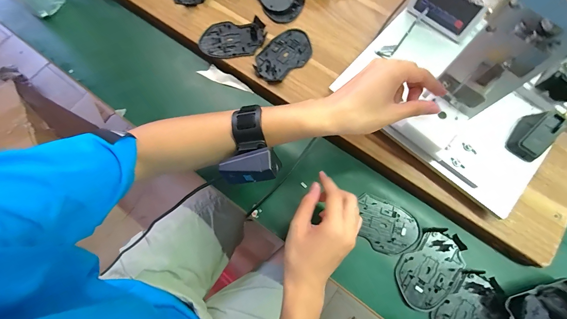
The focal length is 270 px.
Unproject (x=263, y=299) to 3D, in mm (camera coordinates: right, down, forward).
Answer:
(-40, 282, 534)

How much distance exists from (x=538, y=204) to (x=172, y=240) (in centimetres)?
63.0

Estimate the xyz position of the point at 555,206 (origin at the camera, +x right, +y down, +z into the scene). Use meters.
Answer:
(0.393, 0.069, 0.385)

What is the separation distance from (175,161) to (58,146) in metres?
0.113

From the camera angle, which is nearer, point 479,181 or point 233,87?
point 479,181

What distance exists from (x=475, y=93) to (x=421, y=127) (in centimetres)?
7.7

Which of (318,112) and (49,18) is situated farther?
(49,18)

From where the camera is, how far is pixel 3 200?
21.0cm

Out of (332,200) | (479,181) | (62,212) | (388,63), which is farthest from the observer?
(479,181)

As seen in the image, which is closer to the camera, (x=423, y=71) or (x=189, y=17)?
(x=423, y=71)

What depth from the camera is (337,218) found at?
12.50 inches

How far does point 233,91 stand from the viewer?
47.9cm

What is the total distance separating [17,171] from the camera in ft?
0.756

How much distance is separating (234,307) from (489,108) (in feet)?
1.868

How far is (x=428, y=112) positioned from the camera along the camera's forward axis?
31.4 cm

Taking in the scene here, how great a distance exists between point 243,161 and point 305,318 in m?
0.196

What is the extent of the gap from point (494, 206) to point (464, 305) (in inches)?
5.72

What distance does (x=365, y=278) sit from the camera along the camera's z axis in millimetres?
392

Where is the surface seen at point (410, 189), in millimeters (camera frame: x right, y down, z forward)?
(199, 47, 417)

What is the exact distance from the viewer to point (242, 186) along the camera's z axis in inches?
16.79

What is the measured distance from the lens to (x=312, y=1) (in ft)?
1.620

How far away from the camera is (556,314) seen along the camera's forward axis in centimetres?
35.4

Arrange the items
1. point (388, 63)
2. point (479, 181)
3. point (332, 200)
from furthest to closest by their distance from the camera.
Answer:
point (479, 181) > point (332, 200) > point (388, 63)
